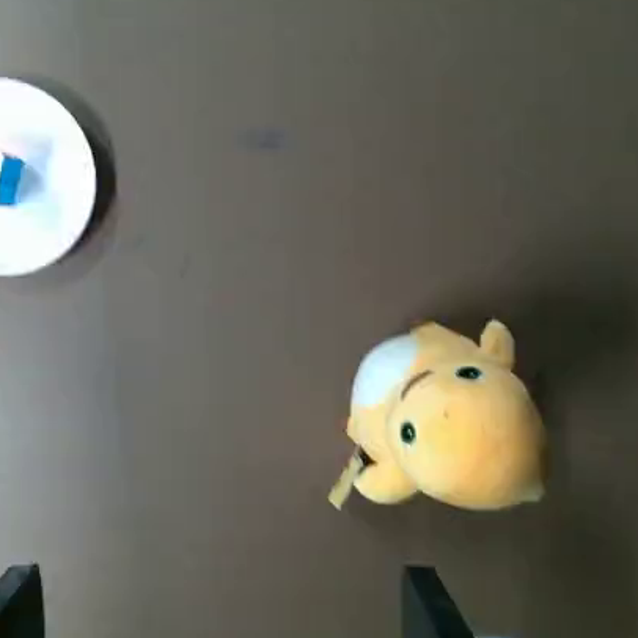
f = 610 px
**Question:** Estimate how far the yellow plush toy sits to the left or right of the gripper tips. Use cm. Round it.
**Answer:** right by 14

